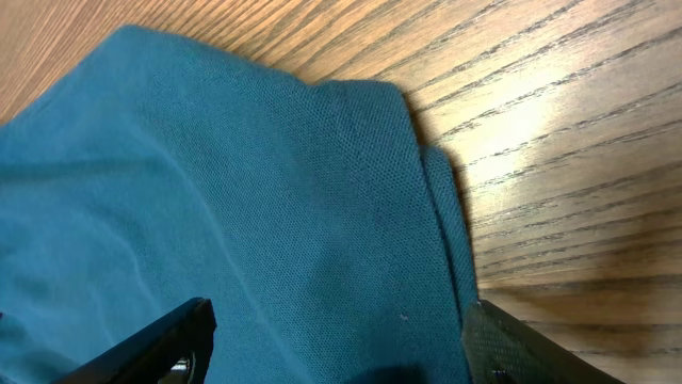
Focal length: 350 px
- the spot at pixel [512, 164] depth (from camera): 10.3 cm
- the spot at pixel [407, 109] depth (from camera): 11.8 cm
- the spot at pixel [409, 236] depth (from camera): 11.2 cm
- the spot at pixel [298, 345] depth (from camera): 13.7 cm
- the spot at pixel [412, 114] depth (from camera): 11.8 cm
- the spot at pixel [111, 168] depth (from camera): 20.5 cm
